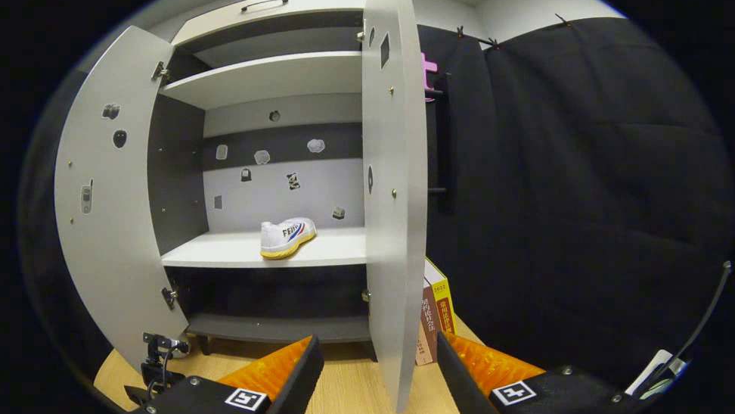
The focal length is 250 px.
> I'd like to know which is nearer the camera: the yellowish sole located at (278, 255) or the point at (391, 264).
The point at (391, 264)
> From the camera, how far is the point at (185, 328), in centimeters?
38.1 centimeters
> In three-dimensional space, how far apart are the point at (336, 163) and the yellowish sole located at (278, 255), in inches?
15.2 inches
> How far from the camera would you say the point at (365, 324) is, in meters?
0.462 meters
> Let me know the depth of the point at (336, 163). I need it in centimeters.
70.4 centimeters
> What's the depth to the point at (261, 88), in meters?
0.532 meters
